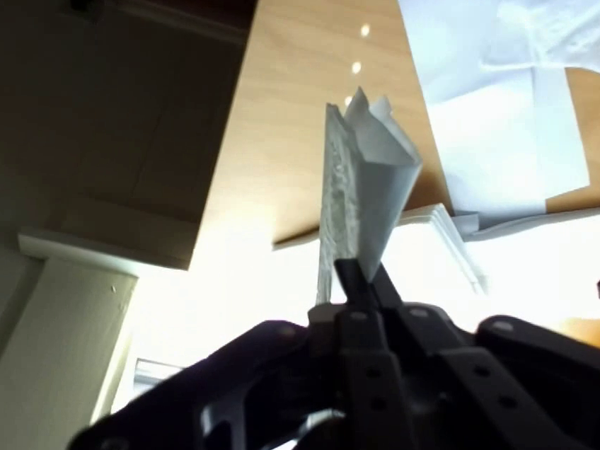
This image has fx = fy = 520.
### Given point (401, 259) and point (144, 79), return the one closer to the camera.
Options: point (401, 259) | point (144, 79)
point (401, 259)

### Given point (564, 26) and point (146, 1), return the one closer to the camera.
Options: point (146, 1) | point (564, 26)
point (564, 26)

### Given point (596, 146) and point (540, 337), return the one closer to the camera.
Options: point (540, 337) | point (596, 146)
point (540, 337)

### Guess how far point (240, 29) is from the lens.
Options: 109.5 cm | 52.0 cm
109.5 cm

### How far is it from point (144, 79) over to point (146, 1)?
Options: 19.0 cm | 34.3 cm | 61.8 cm
19.0 cm

### Between point (401, 259) and point (240, 29), how far is it?
Options: 168.6 cm | 77.1 cm
77.1 cm

